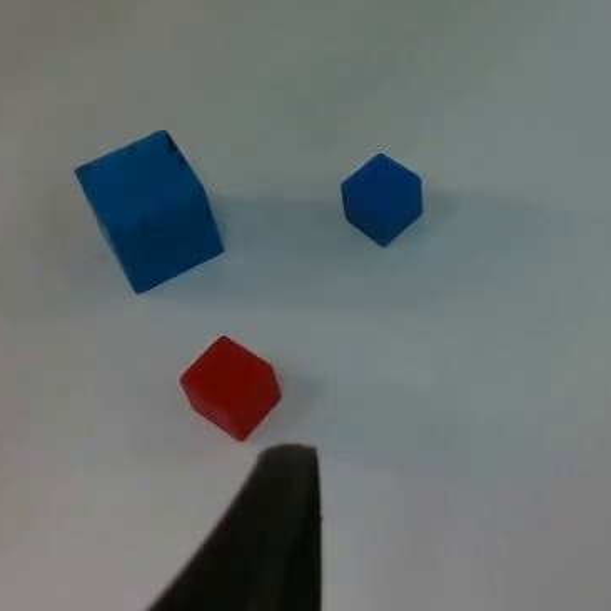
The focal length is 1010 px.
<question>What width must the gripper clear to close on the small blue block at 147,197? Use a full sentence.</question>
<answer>Side to side, the width of the small blue block at 147,197 is about 2.0 inches.</answer>
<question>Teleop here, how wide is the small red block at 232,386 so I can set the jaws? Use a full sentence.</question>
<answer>A grasp on the small red block at 232,386 requires a jaw opening of about 1.5 inches.</answer>
